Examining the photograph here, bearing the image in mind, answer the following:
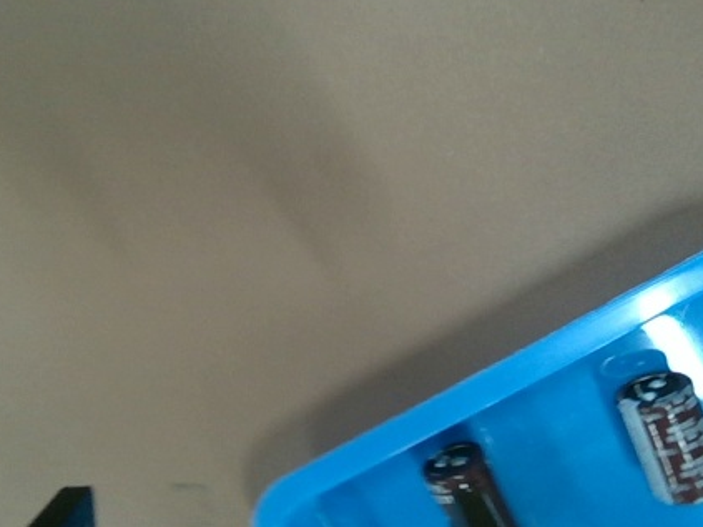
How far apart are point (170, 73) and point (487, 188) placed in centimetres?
14.6

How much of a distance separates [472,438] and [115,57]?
234mm

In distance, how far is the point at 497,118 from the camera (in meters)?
0.269

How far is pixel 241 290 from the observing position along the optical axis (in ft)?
0.977

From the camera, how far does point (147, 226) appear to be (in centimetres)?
29.8

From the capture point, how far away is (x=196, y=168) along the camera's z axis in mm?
289

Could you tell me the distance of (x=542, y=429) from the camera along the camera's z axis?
28.9 cm

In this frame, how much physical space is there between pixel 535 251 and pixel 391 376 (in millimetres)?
85

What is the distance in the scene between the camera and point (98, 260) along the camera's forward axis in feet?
0.998

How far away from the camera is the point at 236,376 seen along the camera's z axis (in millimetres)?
307

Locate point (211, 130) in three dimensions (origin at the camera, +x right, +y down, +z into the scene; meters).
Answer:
(-0.062, -0.059, 0.285)

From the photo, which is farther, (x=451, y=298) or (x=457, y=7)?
(x=451, y=298)

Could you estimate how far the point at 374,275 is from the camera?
0.947 feet

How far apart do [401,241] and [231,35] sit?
0.114m

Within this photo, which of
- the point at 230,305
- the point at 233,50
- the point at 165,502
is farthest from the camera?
the point at 165,502

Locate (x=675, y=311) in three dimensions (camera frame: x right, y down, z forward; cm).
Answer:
(13.3, 2.0, 27.1)

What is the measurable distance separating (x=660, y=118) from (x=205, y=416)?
0.241m

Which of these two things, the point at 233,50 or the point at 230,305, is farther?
the point at 230,305

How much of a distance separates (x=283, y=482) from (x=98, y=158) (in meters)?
0.170

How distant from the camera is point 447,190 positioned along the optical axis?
27.7 centimetres

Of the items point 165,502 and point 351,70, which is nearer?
point 351,70

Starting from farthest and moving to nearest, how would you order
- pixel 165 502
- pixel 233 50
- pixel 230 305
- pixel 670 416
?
pixel 165 502, pixel 230 305, pixel 233 50, pixel 670 416

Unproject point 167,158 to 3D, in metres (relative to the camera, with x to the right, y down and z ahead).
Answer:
(-0.084, -0.047, 0.290)
